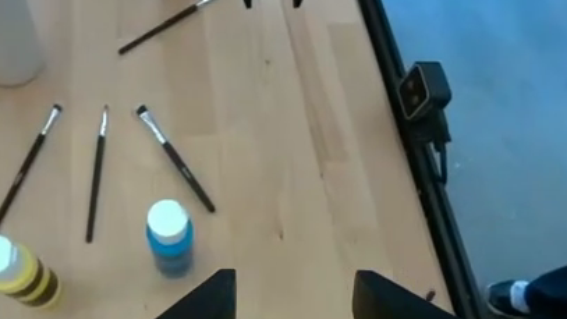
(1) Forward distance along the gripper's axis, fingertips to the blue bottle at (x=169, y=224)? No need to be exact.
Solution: 18 centimetres
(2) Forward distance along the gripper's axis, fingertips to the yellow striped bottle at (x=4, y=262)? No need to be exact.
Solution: 16 centimetres
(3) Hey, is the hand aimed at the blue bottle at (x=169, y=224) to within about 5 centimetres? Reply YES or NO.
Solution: NO
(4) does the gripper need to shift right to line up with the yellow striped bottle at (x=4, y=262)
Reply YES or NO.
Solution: NO
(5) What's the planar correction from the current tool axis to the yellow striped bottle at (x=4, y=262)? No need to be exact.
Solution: left: 17 centimetres / down: 7 centimetres
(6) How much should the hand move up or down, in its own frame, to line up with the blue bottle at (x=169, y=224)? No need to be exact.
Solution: down: 6 centimetres
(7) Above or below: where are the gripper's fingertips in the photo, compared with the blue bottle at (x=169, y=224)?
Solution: below
